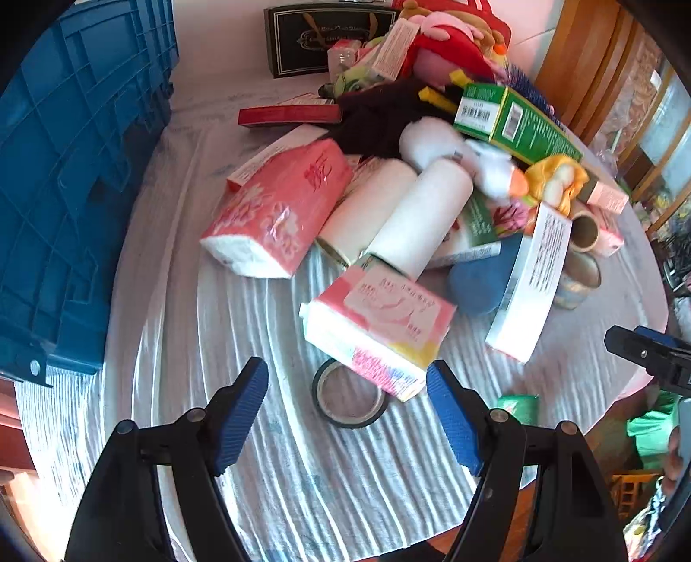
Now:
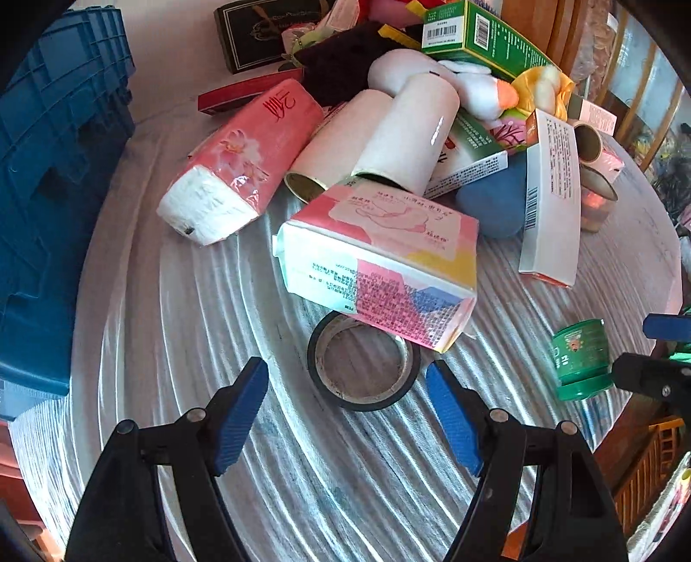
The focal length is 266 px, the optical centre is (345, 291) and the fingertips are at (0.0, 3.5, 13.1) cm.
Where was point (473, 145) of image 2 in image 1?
[473, 232]
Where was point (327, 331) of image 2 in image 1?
[328, 369]
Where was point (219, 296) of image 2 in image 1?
[247, 322]
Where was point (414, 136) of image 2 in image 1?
[423, 225]
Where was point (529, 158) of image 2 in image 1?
[521, 249]
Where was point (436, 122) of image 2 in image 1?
[445, 213]
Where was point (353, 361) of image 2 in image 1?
[343, 391]
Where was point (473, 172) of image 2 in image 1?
[467, 255]
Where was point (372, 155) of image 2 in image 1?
[386, 238]
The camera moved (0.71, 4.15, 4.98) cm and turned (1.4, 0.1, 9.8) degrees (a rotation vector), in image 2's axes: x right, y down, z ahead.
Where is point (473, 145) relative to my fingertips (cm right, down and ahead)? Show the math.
Match in image 1: (473, 232)
Lens distortion: too large to triangulate
Depth ≈ 15.4 cm
Right of the camera ≈ 9.2 cm
Down from the camera ≈ -10.5 cm
From the fingertips = (right, down, depth) − fingertips = (9.2, -10.5, 15.4) − (0.0, 3.5, 13.1) = (9.2, -14.0, 2.3) cm
Is that point where the fingertips would close? no
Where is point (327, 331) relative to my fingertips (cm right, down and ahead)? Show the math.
Match in image 1: (328, 369)
Lens distortion: small
Corrected for the turn = (328, 369) rotated by (-1.4, -0.1, -9.8) degrees = (342, 378)
Shift in y = 378 − 331 = 47 px
Pixels from centre = 378 − 291 = 87 px
Depth = (focal length × move down − pixels from centre × move ahead) / shift = (266 × 4.15 − 87 × 4.98) / 47 = (1103.9 − 433.26) / 47 = 670.64 / 47 = 14.3 cm
Right of the camera = (x − centre x) × depth / focal length = (327 − 345) × 14.3 / 266 = -1.0 cm
Down from the camera = (y − centre y) × depth / focal length = (331 − 291) × 14.3 / 266 = 2.2 cm
From the fingertips = (right, down, depth) − fingertips = (-1.0, 2.2, 14.3) − (0.0, 3.5, 13.1) = (-1.0, -1.3, 1.2) cm
Is that point where the fingertips would close? maybe
